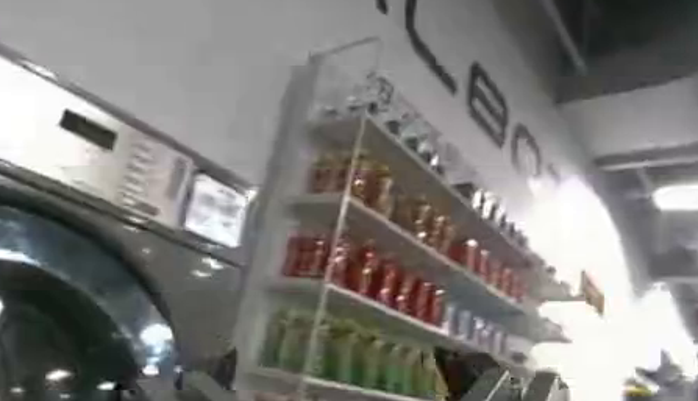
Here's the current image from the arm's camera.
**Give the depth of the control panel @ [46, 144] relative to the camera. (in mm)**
588 mm, roughly.

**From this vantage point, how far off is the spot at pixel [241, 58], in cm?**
208.1 cm from the camera.

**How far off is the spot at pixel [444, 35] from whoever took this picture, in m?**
The spot at pixel [444, 35] sits about 3.377 m away.

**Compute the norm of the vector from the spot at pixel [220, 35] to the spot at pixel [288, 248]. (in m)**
It comes to 0.890 m.

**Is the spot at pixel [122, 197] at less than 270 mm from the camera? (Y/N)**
N

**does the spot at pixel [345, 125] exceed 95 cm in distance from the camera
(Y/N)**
Y

